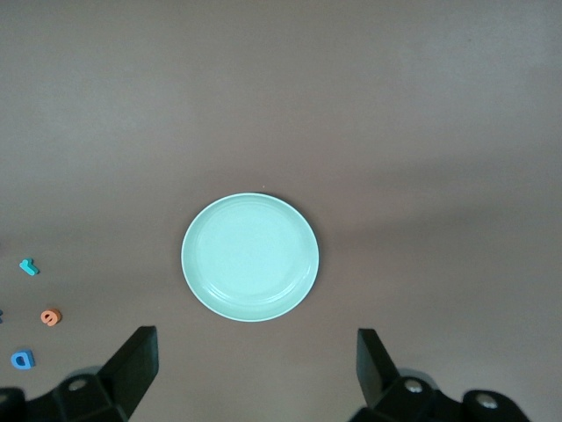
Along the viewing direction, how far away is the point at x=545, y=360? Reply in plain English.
It's roughly 0.554 meters from the lens.
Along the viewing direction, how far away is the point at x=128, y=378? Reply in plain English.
It's roughly 0.121 meters from the lens.
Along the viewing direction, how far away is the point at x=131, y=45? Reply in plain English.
It's roughly 0.441 meters from the lens.
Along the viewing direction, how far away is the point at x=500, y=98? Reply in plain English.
It's roughly 0.459 meters from the lens.
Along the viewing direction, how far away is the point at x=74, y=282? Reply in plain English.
It's roughly 0.522 meters from the lens.
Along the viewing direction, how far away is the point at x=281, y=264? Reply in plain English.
It's roughly 0.507 meters from the lens.
